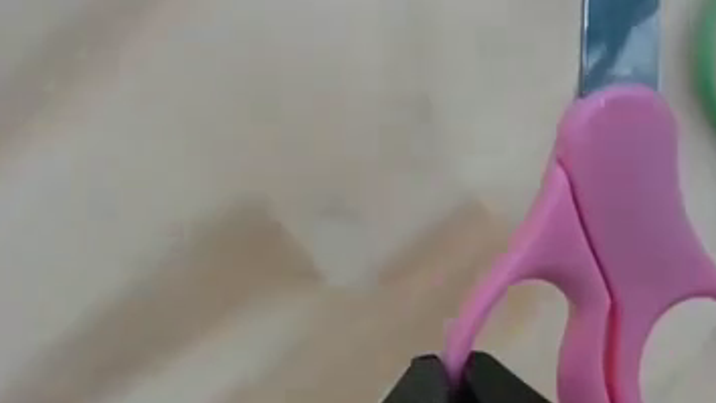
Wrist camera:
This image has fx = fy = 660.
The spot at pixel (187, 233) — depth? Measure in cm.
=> Roughly 18.9 cm.
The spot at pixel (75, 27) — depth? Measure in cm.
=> Roughly 18.5 cm.
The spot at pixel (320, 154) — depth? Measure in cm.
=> Roughly 19.0 cm.
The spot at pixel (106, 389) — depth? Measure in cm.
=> Roughly 19.1 cm.
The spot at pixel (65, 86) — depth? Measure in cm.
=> Roughly 18.5 cm.
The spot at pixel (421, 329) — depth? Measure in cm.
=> Roughly 19.4 cm.
